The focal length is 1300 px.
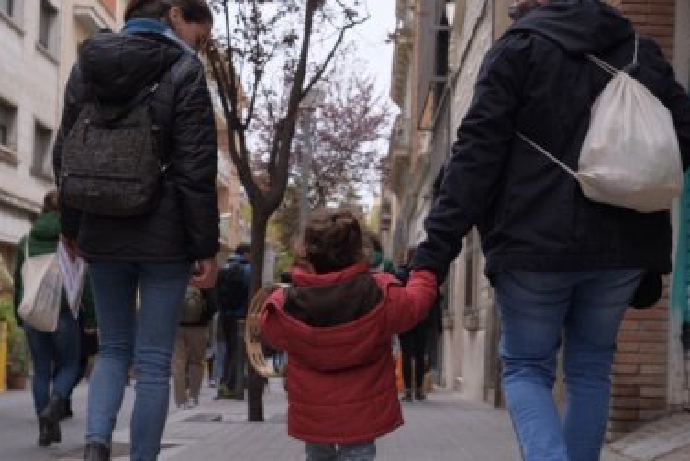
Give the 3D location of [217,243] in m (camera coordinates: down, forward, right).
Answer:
(0.05, 4.99, -0.49)

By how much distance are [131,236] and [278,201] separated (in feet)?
25.2

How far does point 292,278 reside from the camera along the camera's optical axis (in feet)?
14.9

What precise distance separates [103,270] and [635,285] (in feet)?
6.64

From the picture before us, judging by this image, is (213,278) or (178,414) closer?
(213,278)

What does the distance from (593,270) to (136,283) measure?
183cm

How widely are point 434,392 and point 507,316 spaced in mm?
16758

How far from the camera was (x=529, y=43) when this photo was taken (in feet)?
15.1

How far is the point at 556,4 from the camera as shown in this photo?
4.72 meters

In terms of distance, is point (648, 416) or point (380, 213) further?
point (380, 213)

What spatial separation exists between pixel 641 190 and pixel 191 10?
6.71 ft

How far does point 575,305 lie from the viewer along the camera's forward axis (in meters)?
4.67

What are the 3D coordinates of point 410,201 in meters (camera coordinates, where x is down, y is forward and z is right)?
(-0.97, 43.04, 2.16)

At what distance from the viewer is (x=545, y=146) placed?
4.58 meters

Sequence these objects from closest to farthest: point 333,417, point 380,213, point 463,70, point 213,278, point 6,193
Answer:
point 333,417
point 213,278
point 463,70
point 6,193
point 380,213

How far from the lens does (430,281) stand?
4.42 meters

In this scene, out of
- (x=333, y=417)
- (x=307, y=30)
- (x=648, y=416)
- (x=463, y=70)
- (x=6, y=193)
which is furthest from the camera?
(x=6, y=193)

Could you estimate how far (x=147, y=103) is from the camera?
4.98m

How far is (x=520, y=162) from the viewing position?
4.59 m

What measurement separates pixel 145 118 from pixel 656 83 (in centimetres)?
190

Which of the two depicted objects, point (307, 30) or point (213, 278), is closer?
point (213, 278)

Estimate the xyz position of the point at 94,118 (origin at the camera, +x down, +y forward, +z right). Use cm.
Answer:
(-43, 501, -97)

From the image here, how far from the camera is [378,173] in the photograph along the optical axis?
4401 cm
